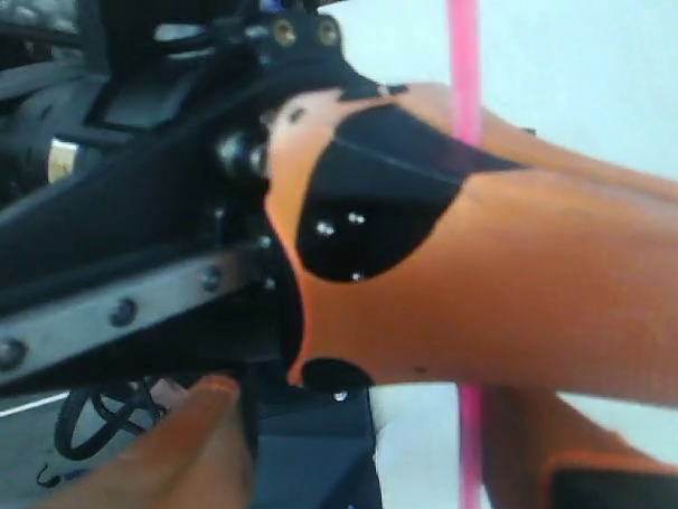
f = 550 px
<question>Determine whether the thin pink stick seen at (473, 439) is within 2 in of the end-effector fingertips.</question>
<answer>yes</answer>
